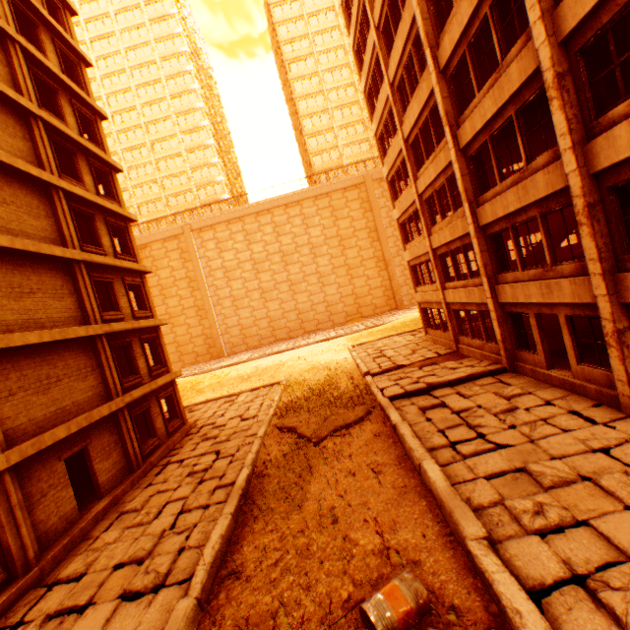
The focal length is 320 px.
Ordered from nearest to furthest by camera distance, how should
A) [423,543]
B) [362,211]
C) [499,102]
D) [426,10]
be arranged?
[423,543]
[499,102]
[426,10]
[362,211]

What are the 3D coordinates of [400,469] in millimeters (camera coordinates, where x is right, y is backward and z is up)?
(2325, -8602, -4207)

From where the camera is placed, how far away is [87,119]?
16641 millimetres

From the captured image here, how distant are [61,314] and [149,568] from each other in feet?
29.9

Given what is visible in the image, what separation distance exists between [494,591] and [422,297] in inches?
705

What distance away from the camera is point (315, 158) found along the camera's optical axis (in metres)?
50.9

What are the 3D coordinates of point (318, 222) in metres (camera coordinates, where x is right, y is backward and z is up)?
(0.46, -42.00, 12.27)

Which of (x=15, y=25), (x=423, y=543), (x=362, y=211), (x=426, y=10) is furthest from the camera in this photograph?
(x=362, y=211)

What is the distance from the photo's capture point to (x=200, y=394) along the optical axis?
26.7 meters

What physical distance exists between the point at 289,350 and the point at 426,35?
2587 centimetres

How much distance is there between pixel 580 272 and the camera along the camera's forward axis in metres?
8.25

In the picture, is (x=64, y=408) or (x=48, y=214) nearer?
(x=64, y=408)

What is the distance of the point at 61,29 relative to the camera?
15.7 m

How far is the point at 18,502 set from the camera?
8.26 metres

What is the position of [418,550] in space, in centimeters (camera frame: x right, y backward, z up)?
(189, -572, -428)

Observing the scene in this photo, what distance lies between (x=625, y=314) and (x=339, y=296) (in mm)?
35329

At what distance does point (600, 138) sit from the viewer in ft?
21.9

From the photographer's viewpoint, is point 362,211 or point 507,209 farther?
point 362,211

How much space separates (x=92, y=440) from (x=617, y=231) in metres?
16.7

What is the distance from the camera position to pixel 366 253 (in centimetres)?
4206

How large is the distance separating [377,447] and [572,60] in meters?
11.0

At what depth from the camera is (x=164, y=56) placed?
1983 inches
